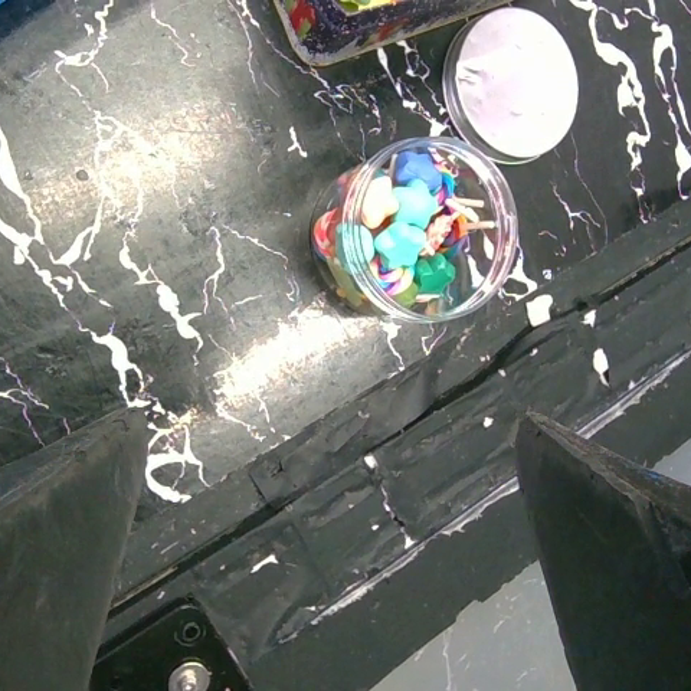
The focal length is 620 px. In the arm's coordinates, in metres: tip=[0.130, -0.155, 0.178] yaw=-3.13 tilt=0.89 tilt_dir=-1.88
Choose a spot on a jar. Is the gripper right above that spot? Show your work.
Jar: at (428, 288)
Where the gripper would land: (206, 372)
Offset right in the image ≈ 0.108 m
Offset up in the image ≈ 0.043 m
Image right, in the arm's axes = (cos(yaw), sin(yaw)) = (cos(-3.13), sin(-3.13)) = (-1.000, -0.012)
Image up, in the arm's axes = (-sin(yaw), cos(yaw)) = (0.012, -1.000)
Move = offset right · image right + offset up · image up = 0.108 · (-1.000, -0.012) + 0.043 · (0.012, -1.000) = (-0.107, -0.044) m
Goal = tip + move = (0.130, -0.155) + (-0.107, -0.044) = (0.023, -0.199) m
Distance to move = √((-0.107)² + (-0.044)²) = 0.116 m
Lined up (within 0.02 m)? 0.116 ≥ 0.02, so no
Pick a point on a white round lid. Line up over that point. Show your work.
White round lid: at (517, 78)
Where the gripper would land: (206, 372)
Offset right in the image ≈ 0.170 m
Offset up in the image ≈ 0.162 m
Image right, in the arm's axes = (cos(yaw), sin(yaw)) = (cos(-3.13), sin(-3.13)) = (-1.000, -0.012)
Image up, in the arm's axes = (-sin(yaw), cos(yaw)) = (0.012, -1.000)
Move = offset right · image right + offset up · image up = 0.170 · (-1.000, -0.012) + 0.162 · (0.012, -1.000) = (-0.168, -0.164) m
Goal = tip + move = (0.130, -0.155) + (-0.168, -0.164) = (-0.038, -0.319) m
Distance to move = √((-0.168)² + (-0.164)²) = 0.235 m
Lined up before the move (within 0.02 m)? 0.235 ≥ 0.02, so no
